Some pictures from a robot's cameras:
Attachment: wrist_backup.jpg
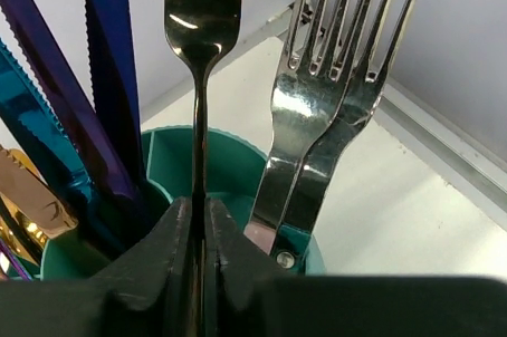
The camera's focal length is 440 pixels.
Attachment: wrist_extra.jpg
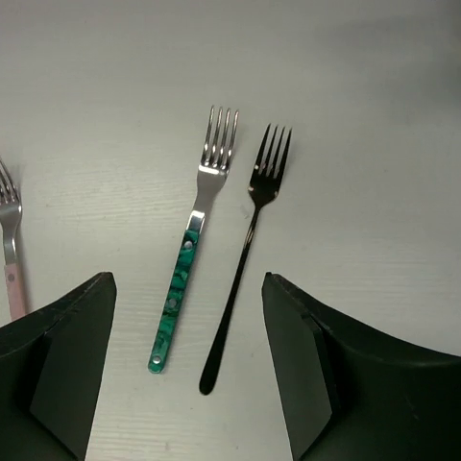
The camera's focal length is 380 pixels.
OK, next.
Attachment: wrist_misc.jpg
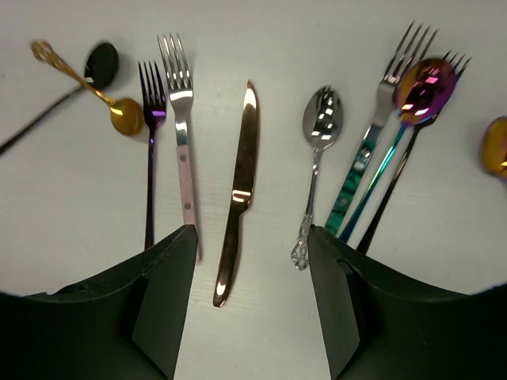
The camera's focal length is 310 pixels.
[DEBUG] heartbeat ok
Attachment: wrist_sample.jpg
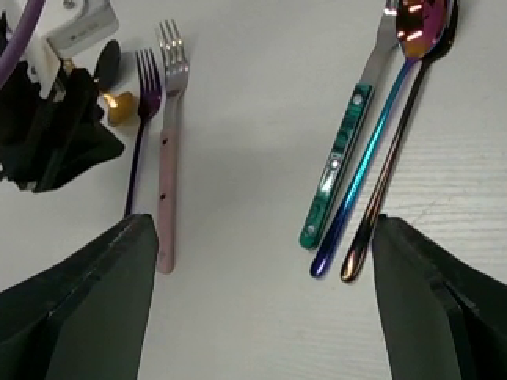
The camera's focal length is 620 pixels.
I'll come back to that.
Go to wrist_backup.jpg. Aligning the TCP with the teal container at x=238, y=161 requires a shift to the right.
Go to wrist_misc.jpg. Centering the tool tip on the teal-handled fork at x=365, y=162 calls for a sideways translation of 9.9 centimetres to the right.
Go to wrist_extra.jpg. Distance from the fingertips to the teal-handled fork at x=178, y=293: 14.7 centimetres.
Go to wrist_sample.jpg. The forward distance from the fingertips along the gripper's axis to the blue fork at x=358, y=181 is 15.8 centimetres.
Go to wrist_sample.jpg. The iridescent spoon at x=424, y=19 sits 28.2 centimetres from the gripper's fingertips.
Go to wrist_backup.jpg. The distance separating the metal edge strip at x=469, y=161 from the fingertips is 20.9 centimetres.
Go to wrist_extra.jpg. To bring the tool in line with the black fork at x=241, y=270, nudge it right.
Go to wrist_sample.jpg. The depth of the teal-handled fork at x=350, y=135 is 40.3 centimetres.
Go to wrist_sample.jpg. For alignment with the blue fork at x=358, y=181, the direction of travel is right.
